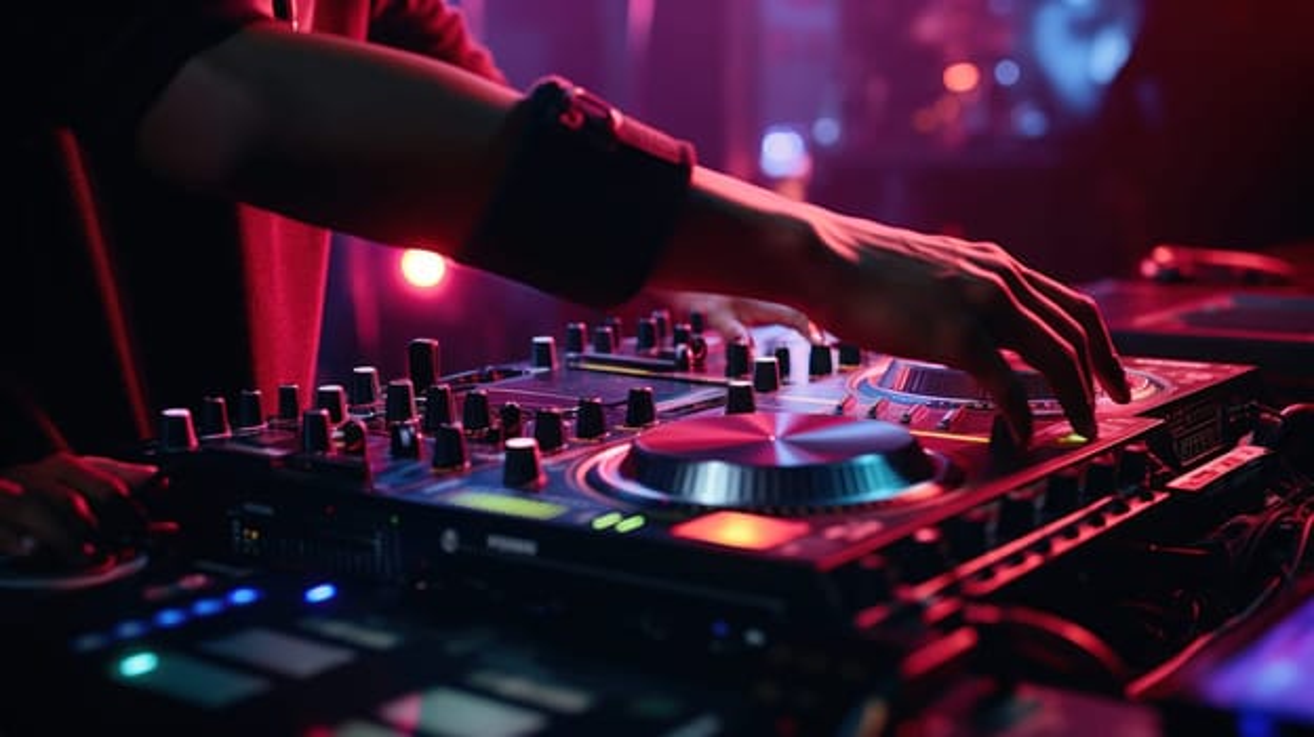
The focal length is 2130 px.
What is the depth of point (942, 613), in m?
0.882
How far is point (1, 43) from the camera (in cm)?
97.7
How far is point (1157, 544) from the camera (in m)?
1.086
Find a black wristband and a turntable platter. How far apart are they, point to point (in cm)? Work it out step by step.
Black wristband: at (582, 198), depth: about 97.1 cm
Turntable platter: at (771, 464), depth: about 99.1 cm
Gap across the image: about 15.0 cm
Depth gap = 99.1 - 97.1 = 2.0 cm
Total distance = sqrt(gap across the image^2 + depth gap^2) = sqrt(15.0^2 + 2.0^2) = 15.1 cm
